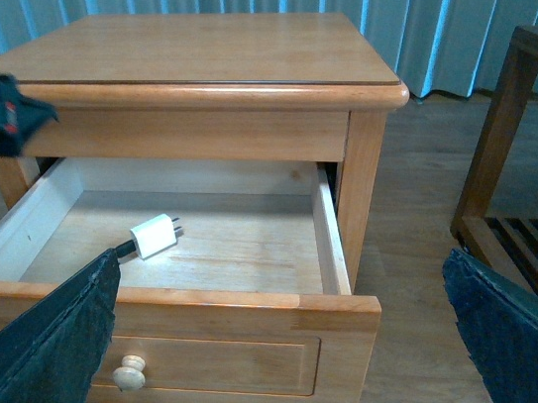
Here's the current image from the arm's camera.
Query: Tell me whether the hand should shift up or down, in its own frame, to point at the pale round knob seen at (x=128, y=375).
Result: down
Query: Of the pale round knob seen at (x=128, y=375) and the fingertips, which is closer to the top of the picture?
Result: the fingertips
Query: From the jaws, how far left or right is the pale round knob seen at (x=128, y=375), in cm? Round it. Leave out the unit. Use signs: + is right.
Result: -9
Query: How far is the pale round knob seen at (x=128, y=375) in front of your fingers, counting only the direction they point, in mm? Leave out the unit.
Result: 87
